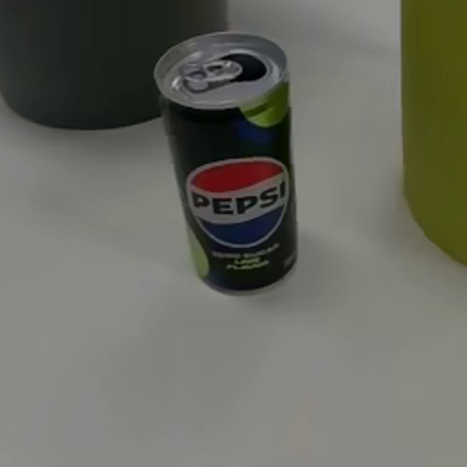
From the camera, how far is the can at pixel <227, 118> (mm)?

260 mm

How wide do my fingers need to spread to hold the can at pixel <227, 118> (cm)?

4.7 cm

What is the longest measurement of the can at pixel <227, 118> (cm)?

11.1 cm

